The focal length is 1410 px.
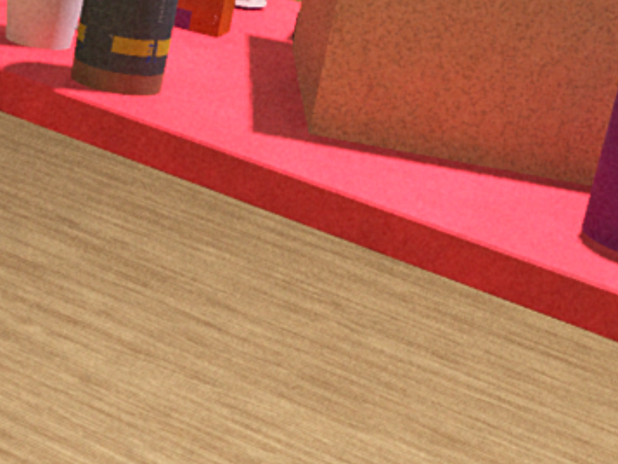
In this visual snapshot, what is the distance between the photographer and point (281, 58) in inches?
48.21

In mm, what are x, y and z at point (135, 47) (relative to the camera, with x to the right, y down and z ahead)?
(-121, -128, 985)

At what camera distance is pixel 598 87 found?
99.8cm

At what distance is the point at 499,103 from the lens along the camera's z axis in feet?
3.275

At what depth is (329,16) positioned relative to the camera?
998mm

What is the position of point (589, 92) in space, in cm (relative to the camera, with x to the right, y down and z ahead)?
(20.1, -9.9, 99.9)

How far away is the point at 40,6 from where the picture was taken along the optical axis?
3.476 feet

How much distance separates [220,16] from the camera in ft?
4.073

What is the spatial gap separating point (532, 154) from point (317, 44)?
0.591 ft

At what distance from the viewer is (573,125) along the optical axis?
3.302 feet

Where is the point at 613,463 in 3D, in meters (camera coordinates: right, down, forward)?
(0.544, 0.412, 2.532)

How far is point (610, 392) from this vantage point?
283.8 cm

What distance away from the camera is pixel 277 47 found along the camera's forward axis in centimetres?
126.4
